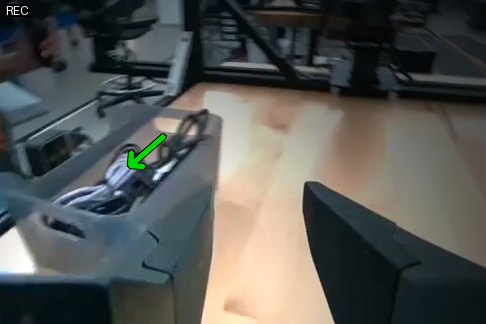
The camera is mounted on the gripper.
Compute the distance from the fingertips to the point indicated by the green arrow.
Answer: 293 millimeters.
